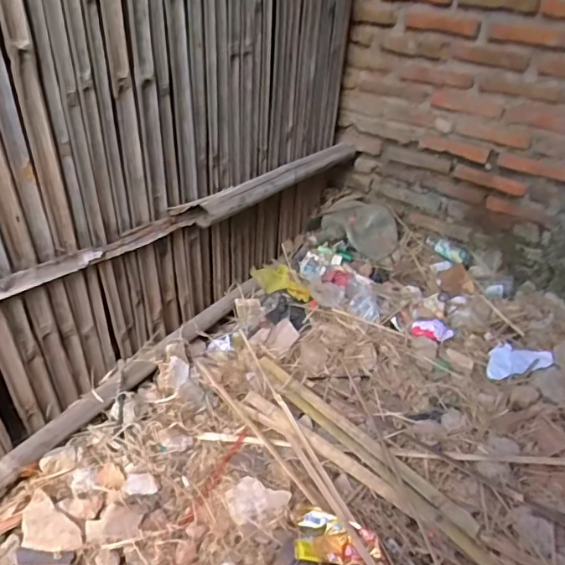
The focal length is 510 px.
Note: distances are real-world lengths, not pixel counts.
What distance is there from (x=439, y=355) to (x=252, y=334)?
0.464 meters

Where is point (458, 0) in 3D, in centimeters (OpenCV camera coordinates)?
(50.3, -80.3, 144.9)

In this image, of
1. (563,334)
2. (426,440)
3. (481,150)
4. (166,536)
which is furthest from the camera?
(481,150)

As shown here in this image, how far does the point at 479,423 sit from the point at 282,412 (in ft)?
1.400

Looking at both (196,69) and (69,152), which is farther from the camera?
(196,69)

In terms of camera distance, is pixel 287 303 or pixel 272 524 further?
pixel 287 303

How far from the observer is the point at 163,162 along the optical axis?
1057 mm

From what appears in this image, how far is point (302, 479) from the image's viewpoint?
95.2cm

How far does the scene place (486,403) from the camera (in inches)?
45.17

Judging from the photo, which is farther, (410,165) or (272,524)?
(410,165)

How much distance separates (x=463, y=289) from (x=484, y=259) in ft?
0.394

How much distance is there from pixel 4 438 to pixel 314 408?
587 mm

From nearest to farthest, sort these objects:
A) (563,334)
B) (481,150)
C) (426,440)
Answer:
(426,440) → (563,334) → (481,150)

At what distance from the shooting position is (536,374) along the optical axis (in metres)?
1.217

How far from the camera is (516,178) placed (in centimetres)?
153.0

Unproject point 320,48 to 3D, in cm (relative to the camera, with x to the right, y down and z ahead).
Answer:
(10.7, -66.0, 143.3)

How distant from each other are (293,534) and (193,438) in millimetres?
276

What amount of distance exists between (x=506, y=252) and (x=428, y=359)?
631mm

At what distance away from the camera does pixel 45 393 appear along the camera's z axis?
95.8 cm

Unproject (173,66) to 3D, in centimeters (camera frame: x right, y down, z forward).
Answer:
(-21.6, -42.6, 100.3)

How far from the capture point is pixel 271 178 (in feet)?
4.355

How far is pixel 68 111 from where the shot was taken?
837 mm

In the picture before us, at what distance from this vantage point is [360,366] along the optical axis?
1222mm
